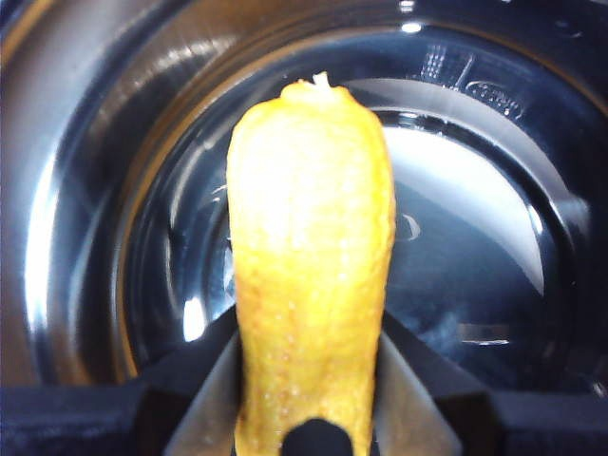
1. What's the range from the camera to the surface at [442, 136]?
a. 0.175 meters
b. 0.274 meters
a.
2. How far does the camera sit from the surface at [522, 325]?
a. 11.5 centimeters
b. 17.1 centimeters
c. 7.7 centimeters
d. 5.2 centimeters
b.
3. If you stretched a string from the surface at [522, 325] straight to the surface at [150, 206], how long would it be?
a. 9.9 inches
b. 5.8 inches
b.
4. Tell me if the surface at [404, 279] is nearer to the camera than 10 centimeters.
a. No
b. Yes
a.
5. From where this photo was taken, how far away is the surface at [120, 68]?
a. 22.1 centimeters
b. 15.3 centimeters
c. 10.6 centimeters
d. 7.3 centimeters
c.
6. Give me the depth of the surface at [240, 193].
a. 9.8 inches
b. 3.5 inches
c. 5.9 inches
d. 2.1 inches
b.
